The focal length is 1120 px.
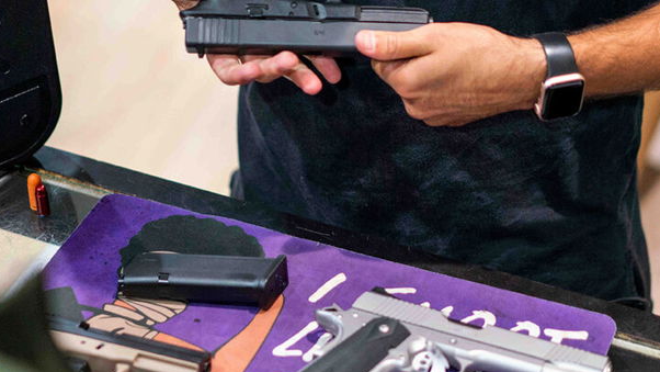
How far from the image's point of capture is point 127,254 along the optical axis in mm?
1247

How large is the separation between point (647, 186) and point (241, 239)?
6.42 feet

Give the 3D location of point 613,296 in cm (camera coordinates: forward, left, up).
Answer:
(147, -37, -14)

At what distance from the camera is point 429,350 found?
108 cm

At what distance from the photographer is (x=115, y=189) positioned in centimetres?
137

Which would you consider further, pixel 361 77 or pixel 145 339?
pixel 361 77

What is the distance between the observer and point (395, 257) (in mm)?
1270

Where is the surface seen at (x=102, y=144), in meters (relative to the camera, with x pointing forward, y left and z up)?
(3.11, 0.64, 0.12)

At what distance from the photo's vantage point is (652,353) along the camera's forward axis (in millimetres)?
1157

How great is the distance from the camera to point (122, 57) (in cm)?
342

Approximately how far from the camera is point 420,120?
133 cm

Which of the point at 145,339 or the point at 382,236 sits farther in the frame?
the point at 382,236

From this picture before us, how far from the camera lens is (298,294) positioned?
120 centimetres

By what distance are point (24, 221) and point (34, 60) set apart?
20 cm

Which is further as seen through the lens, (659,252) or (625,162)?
(659,252)

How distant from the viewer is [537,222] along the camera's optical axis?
1376 millimetres

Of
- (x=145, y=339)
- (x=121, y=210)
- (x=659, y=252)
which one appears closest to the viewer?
(x=145, y=339)

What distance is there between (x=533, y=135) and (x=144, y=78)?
2186 millimetres

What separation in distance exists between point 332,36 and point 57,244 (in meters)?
0.40

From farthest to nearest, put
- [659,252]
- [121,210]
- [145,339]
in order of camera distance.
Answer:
[659,252], [121,210], [145,339]

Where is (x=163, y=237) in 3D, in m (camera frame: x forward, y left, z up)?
(1.28, 0.19, -0.06)

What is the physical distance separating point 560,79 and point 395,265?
273 millimetres

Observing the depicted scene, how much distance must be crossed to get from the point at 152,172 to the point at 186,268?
1840 millimetres
